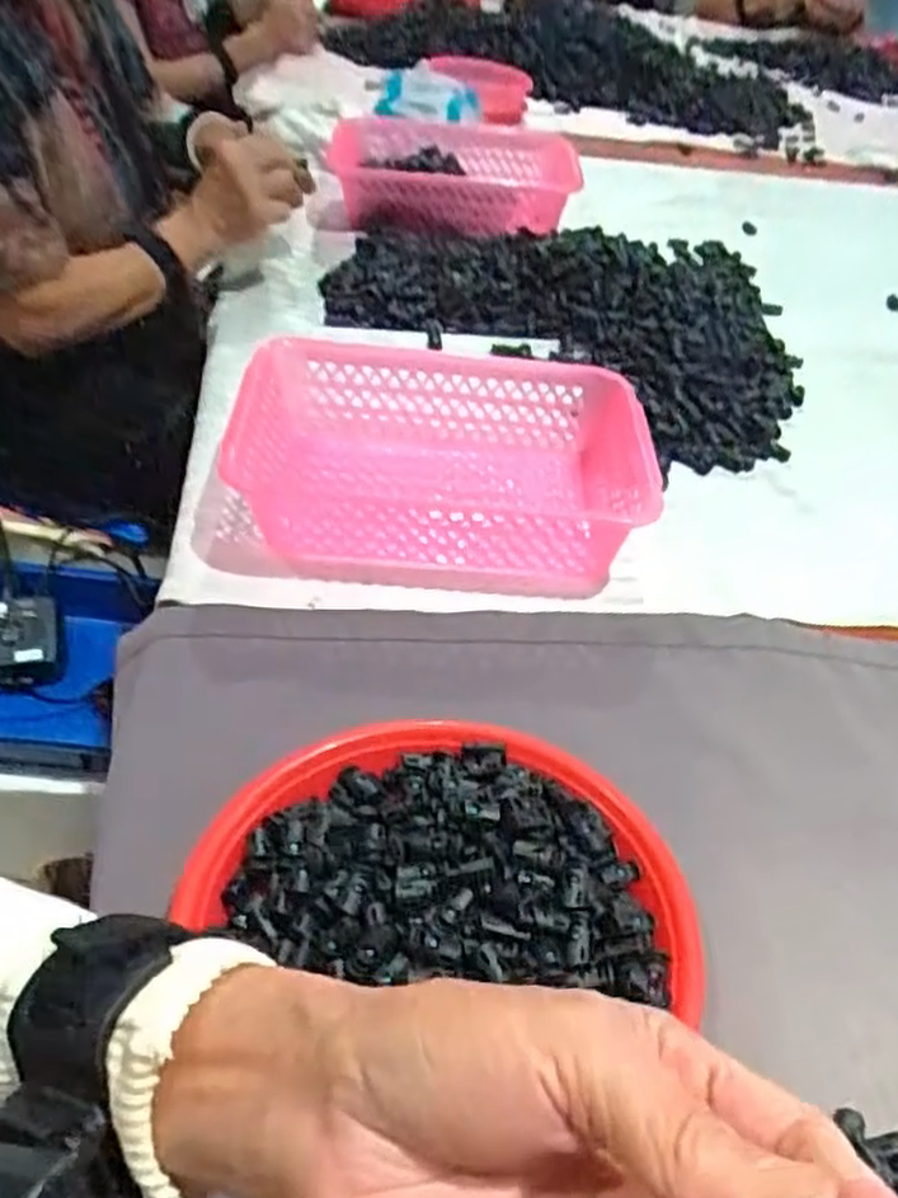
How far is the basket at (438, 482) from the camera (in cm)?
70.2
